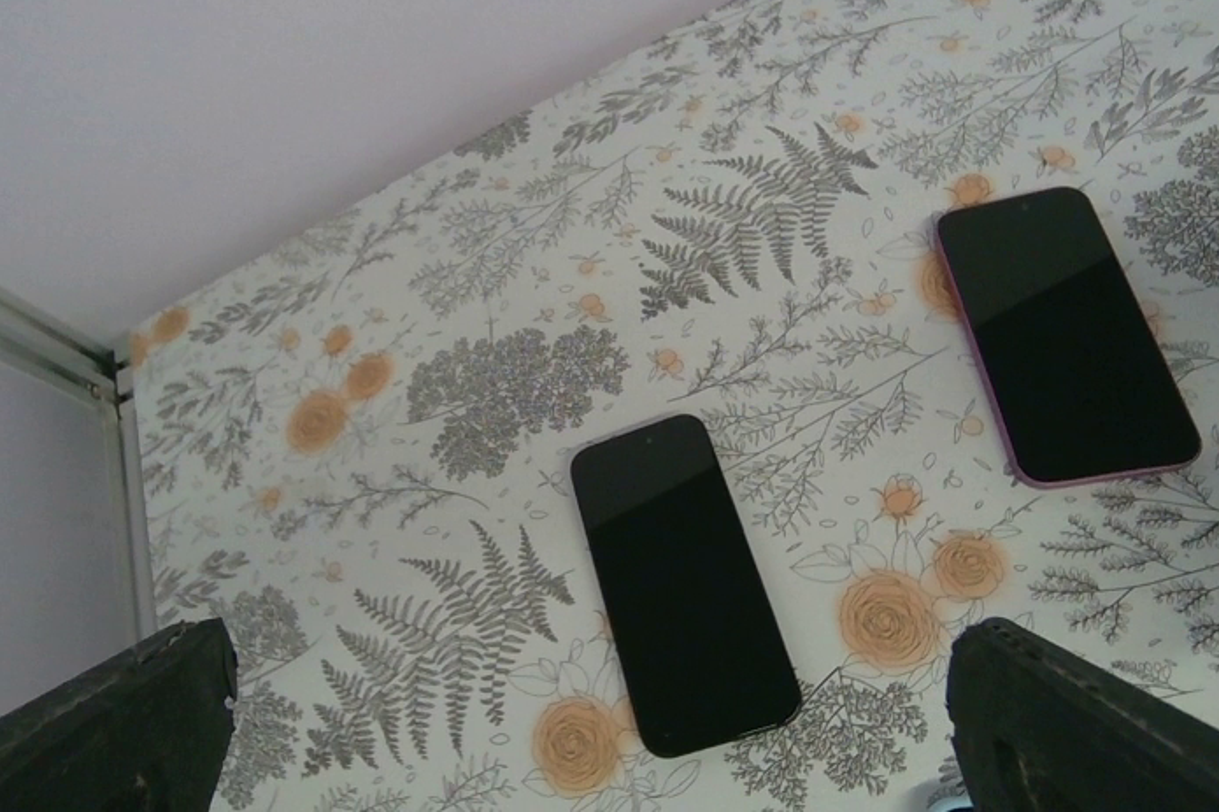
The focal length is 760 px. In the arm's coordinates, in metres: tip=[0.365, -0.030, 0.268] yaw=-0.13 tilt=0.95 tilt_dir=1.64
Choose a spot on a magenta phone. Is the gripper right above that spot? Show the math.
Magenta phone: at (1084, 395)
Spot straight below the gripper: (757, 749)
Error right in the picture ≈ 0.157 m
Error up in the picture ≈ 0.139 m
Picture right, in the arm's axes = (cos(yaw), sin(yaw)) = (cos(-0.13), sin(-0.13)) = (0.992, -0.130)
Picture up, in the arm's axes = (-sin(yaw), cos(yaw)) = (0.130, 0.992)
Move = error right × picture right + error up × picture up = 0.157 × (0.992, -0.130) + 0.139 × (0.130, 0.992) = (0.174, 0.117) m
Goal = tip + move = (0.365, -0.030) + (0.174, 0.117) = (0.539, 0.087) m
Distance to move = √(0.174² + 0.117²) = 0.210 m
Lined up (within 0.02 m)? 0.210 ≥ 0.02, so no
